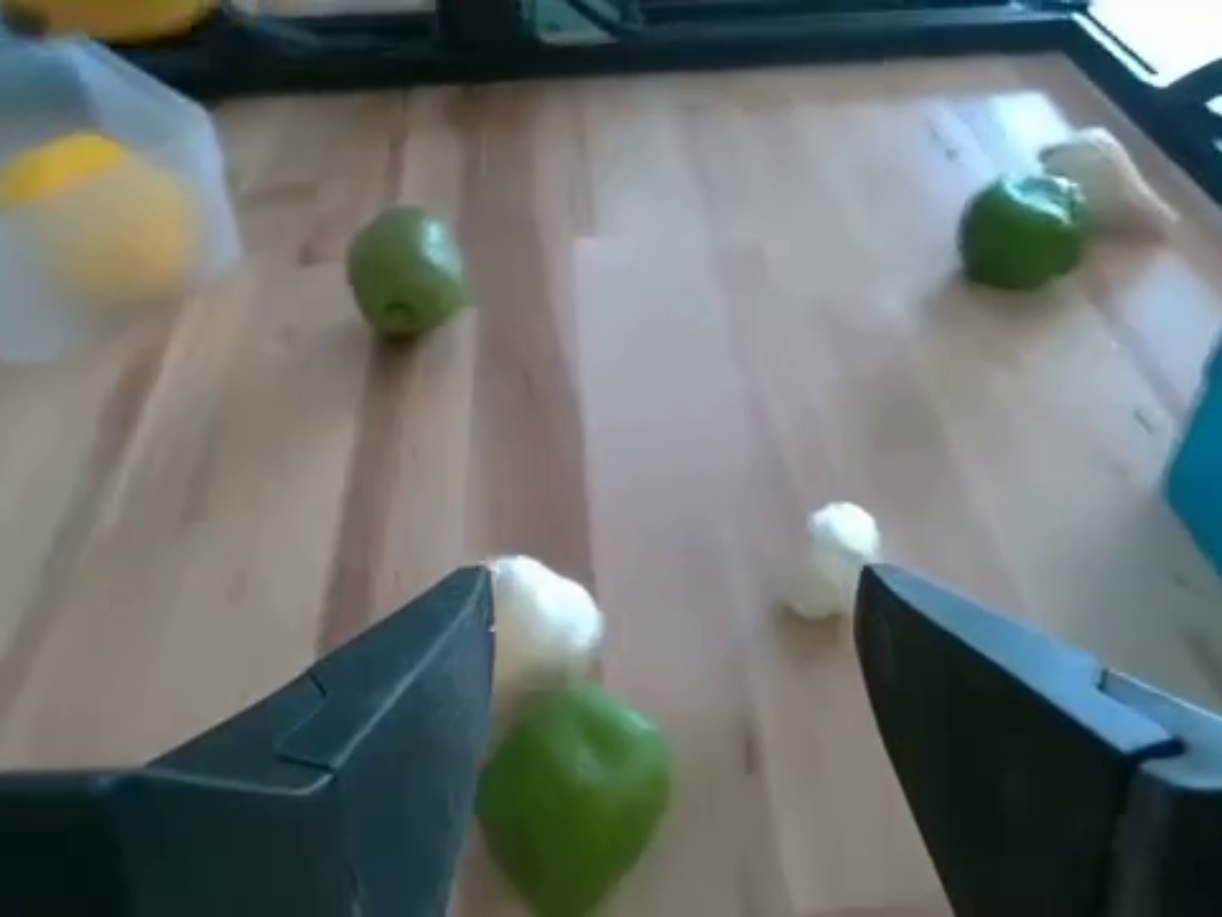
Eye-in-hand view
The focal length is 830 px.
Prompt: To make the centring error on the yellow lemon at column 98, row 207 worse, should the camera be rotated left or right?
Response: right

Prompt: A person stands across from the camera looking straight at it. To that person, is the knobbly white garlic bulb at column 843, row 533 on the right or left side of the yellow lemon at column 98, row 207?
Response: left

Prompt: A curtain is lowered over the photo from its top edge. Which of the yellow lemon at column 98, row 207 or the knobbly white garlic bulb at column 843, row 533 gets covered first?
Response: the yellow lemon

